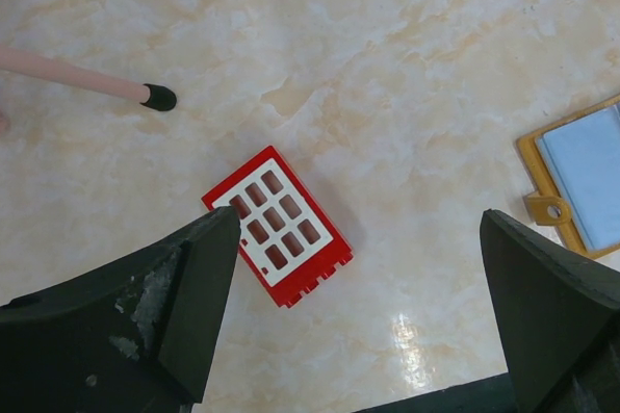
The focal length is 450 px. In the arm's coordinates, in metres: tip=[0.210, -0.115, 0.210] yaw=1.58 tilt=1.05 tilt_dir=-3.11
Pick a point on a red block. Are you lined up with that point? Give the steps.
Red block: pixel (294, 249)
Where the gripper would land, going straight down: (365, 236)
Gap right in the image: about -0.048 m
Gap up in the image: about -0.010 m
Image right, in the arm's axes = (cos(yaw), sin(yaw)) = (cos(1.58), sin(1.58)) = (-0.009, 1.000)
Image up, in the arm's axes = (-sin(yaw), cos(yaw)) = (-1.000, -0.009)
Move = gap right * image right + gap up * image up = -0.048 * (-0.009, 1.000) + (-0.010) * (-1.000, -0.009) = (0.010, -0.048) m
Target = tip + move = (0.210, -0.115) + (0.010, -0.048) = (0.220, -0.163) m
Distance to move = sqrt(0.010^2 + (-0.048)^2) = 0.049 m
Lined up (within 0.02 m)? 0.049 >= 0.02, so no
